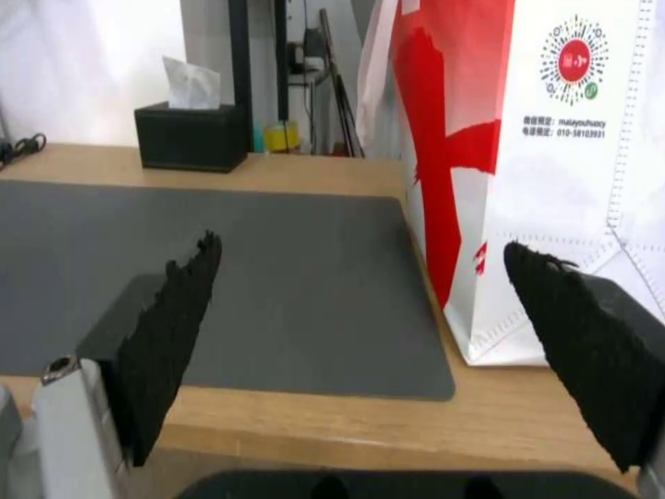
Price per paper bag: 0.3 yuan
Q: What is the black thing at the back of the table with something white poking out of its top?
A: a tissue box
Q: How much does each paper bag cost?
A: 0.3 yuan
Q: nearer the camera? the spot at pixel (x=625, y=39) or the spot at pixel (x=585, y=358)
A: The spot at pixel (x=585, y=358).
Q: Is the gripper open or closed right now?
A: open
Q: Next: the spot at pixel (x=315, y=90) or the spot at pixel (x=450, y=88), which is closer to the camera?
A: The spot at pixel (x=450, y=88).
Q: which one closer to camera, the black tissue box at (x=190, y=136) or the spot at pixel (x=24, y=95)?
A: The black tissue box at (x=190, y=136).
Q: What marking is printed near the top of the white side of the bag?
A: It has a round, dotted code with a red circle in the middle.
